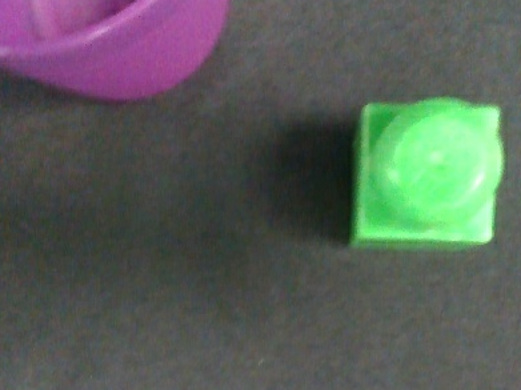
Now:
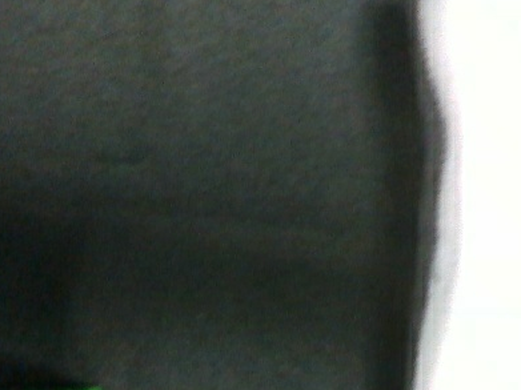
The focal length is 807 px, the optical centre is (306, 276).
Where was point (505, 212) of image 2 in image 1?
out of view
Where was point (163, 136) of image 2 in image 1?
out of view
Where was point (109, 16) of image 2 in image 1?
out of view
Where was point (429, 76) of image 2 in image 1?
out of view
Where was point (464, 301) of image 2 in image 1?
out of view
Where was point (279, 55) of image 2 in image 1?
out of view
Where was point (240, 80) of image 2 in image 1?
out of view
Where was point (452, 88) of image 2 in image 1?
out of view
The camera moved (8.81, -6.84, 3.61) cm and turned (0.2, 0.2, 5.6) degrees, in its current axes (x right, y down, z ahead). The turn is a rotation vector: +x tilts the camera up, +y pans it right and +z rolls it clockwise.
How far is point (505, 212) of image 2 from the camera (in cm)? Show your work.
Same point in image 1: out of view, so can't triangulate
Depth ≈ 16.3 cm
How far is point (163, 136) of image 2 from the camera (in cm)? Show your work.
Same point in image 1: out of view, so can't triangulate
Depth ≈ 18.9 cm
